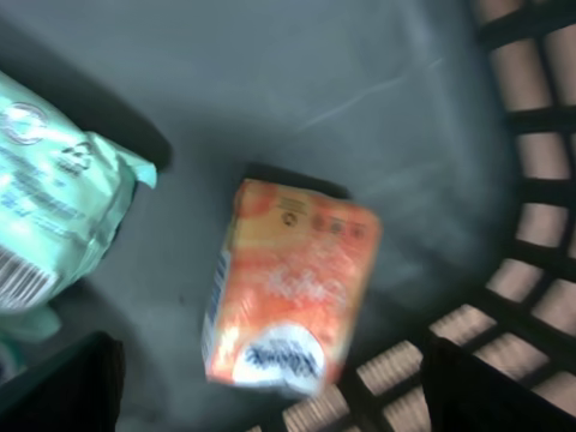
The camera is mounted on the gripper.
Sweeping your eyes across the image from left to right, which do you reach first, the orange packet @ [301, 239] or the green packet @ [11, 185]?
The green packet.
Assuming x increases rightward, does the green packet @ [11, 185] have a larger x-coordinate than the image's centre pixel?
No.
